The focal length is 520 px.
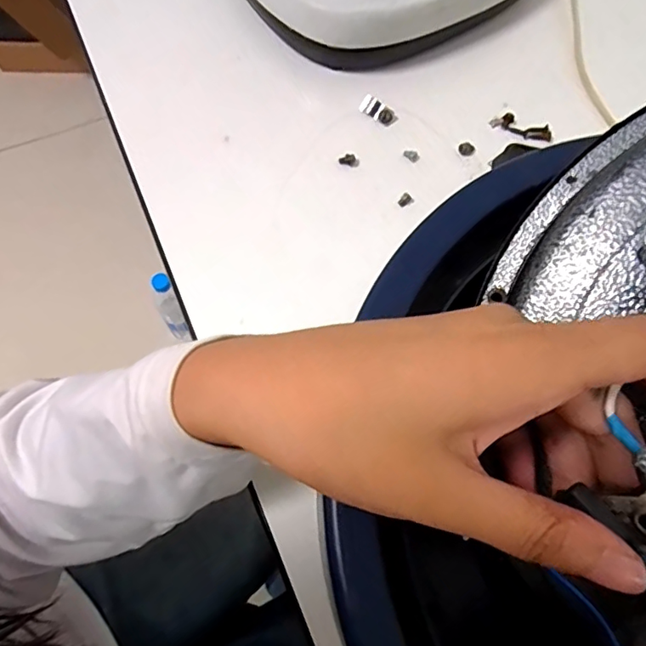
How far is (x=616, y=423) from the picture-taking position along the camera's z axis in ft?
0.504

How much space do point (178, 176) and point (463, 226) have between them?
46.5cm

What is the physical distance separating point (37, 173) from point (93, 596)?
1.175m

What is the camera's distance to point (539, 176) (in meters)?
0.223

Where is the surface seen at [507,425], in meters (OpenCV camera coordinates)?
(0.048, 0.027, 0.136)

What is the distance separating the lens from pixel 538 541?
134 mm

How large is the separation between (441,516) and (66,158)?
1389 millimetres

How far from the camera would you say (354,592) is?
0.167m

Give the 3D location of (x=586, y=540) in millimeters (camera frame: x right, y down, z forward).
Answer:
(67, 55, 133)

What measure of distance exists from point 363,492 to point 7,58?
143.6 centimetres

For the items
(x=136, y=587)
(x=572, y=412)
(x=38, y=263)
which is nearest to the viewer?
(x=572, y=412)

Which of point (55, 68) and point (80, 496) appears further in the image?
point (55, 68)

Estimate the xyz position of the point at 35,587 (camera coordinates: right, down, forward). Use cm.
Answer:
(-14.6, 13.4, 26.6)

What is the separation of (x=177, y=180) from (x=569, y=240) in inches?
19.66

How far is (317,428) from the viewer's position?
14.0cm

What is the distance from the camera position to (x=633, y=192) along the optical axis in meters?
0.190

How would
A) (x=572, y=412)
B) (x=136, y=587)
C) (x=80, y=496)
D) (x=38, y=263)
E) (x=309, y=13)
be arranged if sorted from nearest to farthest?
(x=572, y=412), (x=80, y=496), (x=309, y=13), (x=136, y=587), (x=38, y=263)

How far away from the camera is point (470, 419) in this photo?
133 millimetres

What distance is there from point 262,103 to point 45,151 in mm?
906

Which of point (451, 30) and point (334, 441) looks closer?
point (334, 441)

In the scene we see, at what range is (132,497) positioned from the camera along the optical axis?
0.681 ft

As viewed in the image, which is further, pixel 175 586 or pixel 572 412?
pixel 175 586

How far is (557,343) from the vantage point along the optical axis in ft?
0.436
